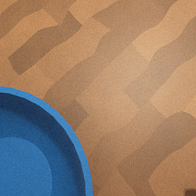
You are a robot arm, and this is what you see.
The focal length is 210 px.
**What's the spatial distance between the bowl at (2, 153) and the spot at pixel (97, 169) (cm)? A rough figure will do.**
6 centimeters.

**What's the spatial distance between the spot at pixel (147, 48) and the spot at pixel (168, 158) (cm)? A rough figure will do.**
7 centimeters.

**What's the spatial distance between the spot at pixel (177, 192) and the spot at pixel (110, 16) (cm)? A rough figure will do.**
12 centimeters.

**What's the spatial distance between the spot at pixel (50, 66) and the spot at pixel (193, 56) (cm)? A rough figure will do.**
9 centimeters.

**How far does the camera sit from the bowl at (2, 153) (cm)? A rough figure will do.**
12 centimeters.

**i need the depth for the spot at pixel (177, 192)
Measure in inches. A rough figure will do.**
5 inches.

